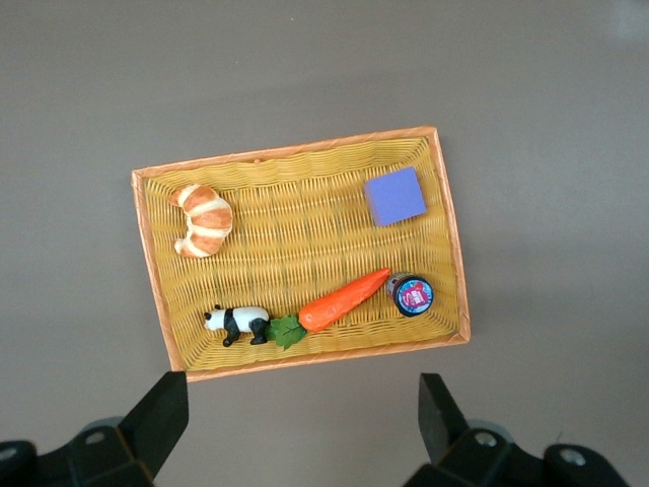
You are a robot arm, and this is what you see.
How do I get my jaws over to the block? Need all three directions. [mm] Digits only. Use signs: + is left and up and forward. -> [-95, 95, 340]
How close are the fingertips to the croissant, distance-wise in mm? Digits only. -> 391
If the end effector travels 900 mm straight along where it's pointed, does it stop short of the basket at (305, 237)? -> No
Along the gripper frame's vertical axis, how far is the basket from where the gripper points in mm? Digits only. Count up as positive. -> 41
